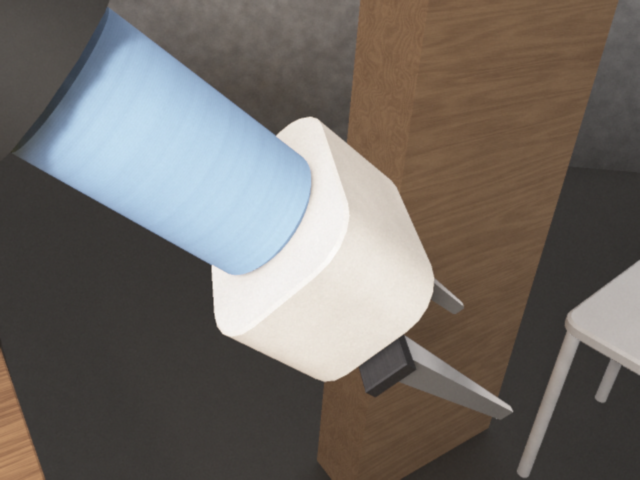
Prompt: How much distance separates the camera from point [606, 147]? In cm, please. Answer in JSON.
Response: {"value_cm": 294}

Prompt: ok so point [49, 302] and point [214, 4], which one is further away from the camera in this shot
Answer in JSON.
Response: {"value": "point [214, 4]"}

Prompt: If I drew a straight line from point [214, 4] to point [606, 147], how long would it be? In cm, please. Answer in JSON.
Response: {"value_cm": 194}

